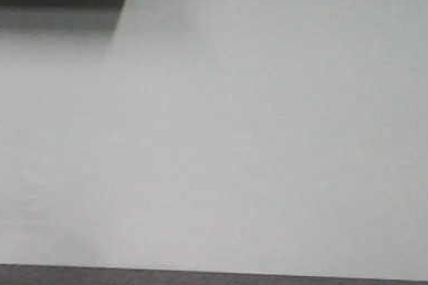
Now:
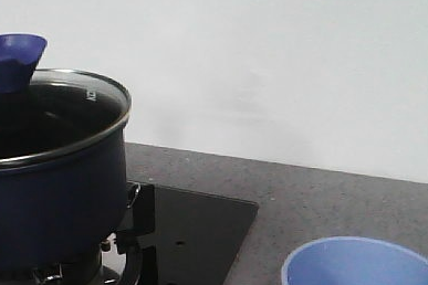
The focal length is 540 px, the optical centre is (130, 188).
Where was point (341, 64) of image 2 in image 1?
[114, 170]
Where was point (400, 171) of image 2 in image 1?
[177, 262]
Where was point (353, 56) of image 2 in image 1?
[123, 163]
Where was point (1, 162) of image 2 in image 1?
out of view
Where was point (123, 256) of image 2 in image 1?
out of view
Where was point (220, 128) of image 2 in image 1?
[8, 237]
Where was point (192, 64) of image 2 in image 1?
out of view
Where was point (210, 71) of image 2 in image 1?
out of view
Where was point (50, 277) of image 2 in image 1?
out of view
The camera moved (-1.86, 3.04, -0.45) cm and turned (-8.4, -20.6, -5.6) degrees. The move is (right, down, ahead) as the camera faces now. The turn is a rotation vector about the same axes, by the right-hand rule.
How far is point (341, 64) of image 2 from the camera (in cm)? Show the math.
Same point in image 1: (114, 170)
Lens distortion: small
Corrected for the turn = (114, 170) rotated by (8.4, 20.6, 5.6) degrees = (323, 94)
Shift in y = 94 - 64 = 30 px
Pixels from centre = 94 - 188 = -94 px
Depth = (focal length * move down - pixels from centre * move ahead) / shift = (540 * 3.04 - (-94) * (-0.45)) / 30 = (1641.6 - 42.3) / 30 = 1599.3 / 30 = 53.3 cm
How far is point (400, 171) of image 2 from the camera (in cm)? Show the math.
Same point in image 1: (177, 262)
Lens distortion: small
Corrected for the turn = (177, 262) rotated by (8.4, 20.6, 5.6) degrees = (382, 200)
Shift in y = 200 - 171 = 29 px
Pixels from centre = 200 - 188 = 12 px
Depth = (focal length * move down - pixels from centre * move ahead) / shift = (540 * 3.04 - 12 * (-0.45)) / 29 = (1641.6 - (-5.4)) / 29 = 1647 / 29 = 56.8 cm
